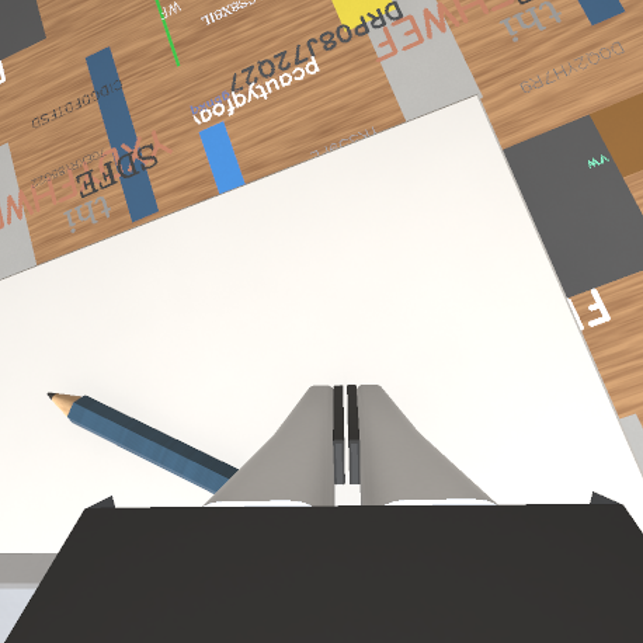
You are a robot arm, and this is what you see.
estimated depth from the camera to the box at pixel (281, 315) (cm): 13.4
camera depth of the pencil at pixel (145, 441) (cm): 12.8
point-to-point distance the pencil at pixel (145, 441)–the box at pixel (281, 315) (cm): 4.8
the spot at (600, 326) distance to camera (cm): 14.9
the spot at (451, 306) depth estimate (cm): 12.6
